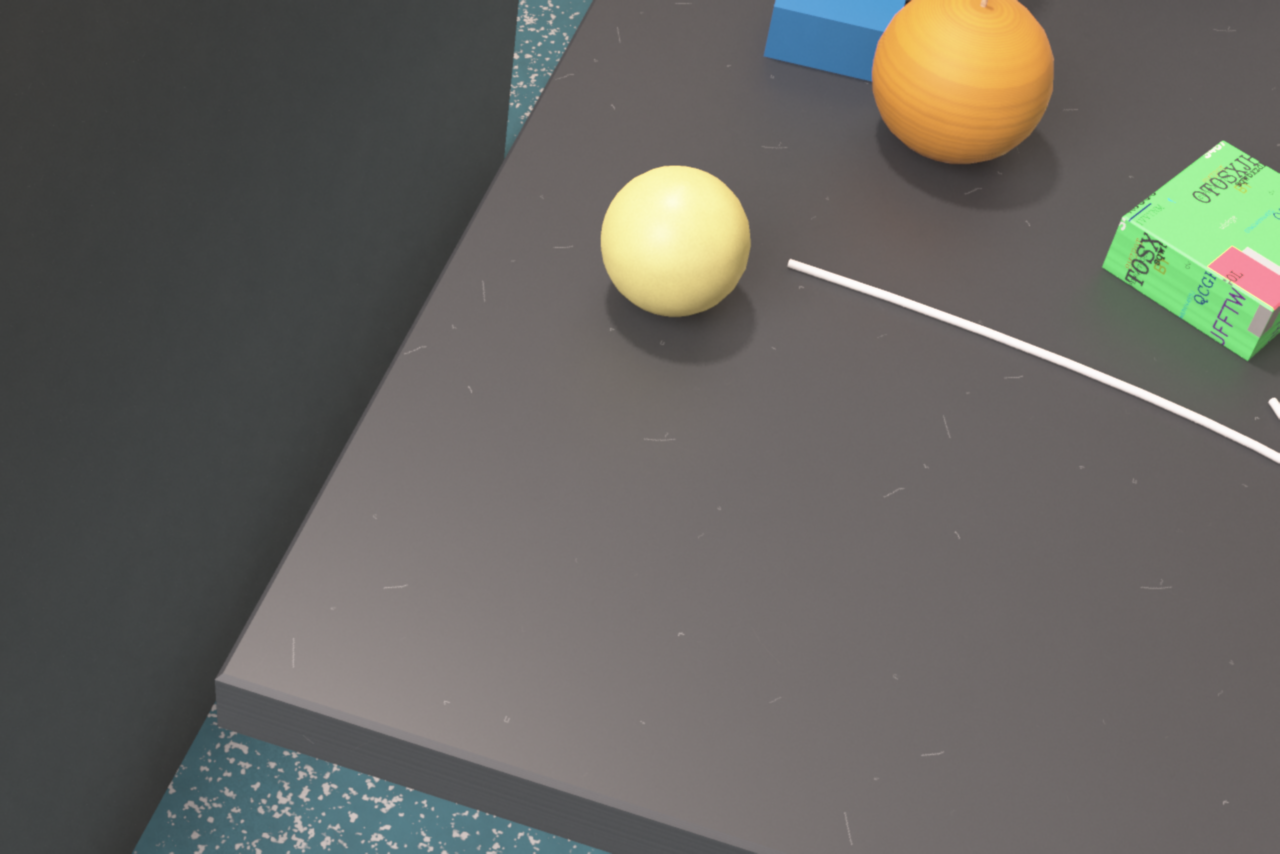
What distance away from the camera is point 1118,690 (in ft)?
2.10

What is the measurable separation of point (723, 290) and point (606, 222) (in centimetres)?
5.1

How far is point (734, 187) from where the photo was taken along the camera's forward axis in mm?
797

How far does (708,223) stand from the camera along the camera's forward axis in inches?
27.57

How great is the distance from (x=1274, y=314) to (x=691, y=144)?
24.7 centimetres

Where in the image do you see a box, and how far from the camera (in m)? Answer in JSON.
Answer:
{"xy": [1209, 249], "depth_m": 0.763}

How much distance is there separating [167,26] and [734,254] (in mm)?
419

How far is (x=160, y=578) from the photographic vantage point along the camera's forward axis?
48.42 inches

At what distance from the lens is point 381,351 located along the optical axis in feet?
5.31

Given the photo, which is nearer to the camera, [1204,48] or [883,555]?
[883,555]

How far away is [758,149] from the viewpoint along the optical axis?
32.15 inches

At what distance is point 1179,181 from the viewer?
79.1 centimetres

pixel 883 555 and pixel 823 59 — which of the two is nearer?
pixel 883 555

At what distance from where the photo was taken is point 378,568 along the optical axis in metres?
0.64

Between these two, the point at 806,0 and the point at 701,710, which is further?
the point at 806,0

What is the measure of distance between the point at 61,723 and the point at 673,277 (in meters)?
0.60

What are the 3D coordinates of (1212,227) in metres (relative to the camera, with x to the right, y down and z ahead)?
(0.231, -0.081, 0.772)

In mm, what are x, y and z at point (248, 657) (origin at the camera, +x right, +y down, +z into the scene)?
(-124, 73, 607)
